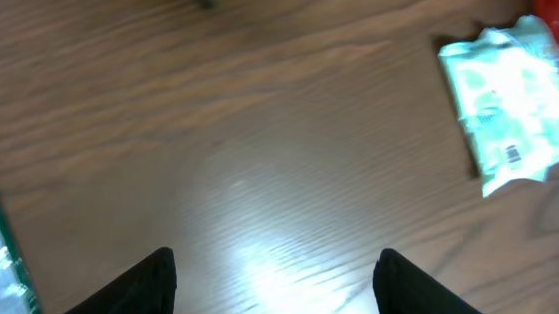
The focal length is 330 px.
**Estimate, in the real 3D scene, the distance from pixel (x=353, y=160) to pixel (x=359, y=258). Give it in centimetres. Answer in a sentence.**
The direct distance between pixel (x=353, y=160) and pixel (x=359, y=258) works out to 8.7 cm.

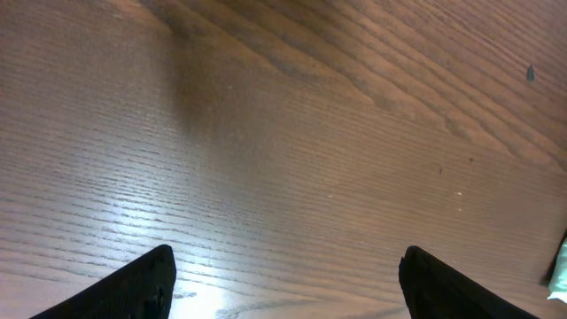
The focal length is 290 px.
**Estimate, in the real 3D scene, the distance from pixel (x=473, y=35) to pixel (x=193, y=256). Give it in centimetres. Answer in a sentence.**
The direct distance between pixel (x=473, y=35) and pixel (x=193, y=256) works out to 30.5 cm.

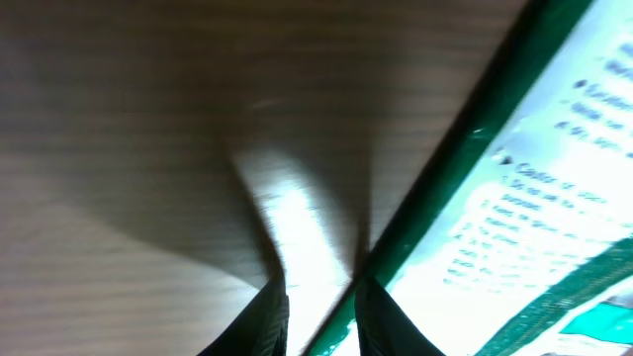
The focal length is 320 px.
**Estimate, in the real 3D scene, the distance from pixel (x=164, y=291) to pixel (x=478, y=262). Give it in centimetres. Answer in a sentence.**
The direct distance between pixel (x=164, y=291) and pixel (x=478, y=262) works out to 8.9 cm.

